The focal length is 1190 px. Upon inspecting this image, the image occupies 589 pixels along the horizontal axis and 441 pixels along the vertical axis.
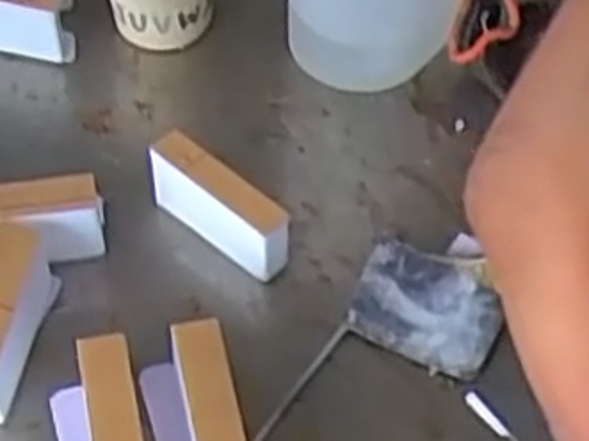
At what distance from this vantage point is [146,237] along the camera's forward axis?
63.7 centimetres

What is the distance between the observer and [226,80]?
717mm

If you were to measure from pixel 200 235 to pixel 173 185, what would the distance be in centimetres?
3.0

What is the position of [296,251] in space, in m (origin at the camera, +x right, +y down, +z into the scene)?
(0.001, 0.016, 0.626)

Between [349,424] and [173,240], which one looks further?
[173,240]

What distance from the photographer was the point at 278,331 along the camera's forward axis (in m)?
0.592

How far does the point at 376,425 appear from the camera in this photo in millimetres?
561

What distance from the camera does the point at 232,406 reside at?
0.504 m

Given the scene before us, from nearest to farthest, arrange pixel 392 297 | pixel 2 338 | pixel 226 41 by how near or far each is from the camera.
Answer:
1. pixel 2 338
2. pixel 392 297
3. pixel 226 41

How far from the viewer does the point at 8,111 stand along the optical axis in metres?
0.703

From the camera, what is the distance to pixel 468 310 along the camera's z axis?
0.590 m

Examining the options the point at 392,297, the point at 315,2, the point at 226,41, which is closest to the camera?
the point at 392,297

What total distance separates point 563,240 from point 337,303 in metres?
0.474

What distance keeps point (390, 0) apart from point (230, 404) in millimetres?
275

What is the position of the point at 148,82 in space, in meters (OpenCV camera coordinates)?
(-0.088, -0.083, 0.709)

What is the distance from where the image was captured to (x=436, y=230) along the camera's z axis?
635mm

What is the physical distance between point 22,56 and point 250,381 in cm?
27.1

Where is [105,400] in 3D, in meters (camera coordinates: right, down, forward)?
(-0.083, 0.080, 0.521)

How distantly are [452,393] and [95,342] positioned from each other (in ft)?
0.563

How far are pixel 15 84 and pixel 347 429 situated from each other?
1.008 feet

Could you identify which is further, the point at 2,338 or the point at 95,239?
the point at 95,239

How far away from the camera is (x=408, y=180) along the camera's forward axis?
0.655 m

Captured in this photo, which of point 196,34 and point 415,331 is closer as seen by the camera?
point 415,331
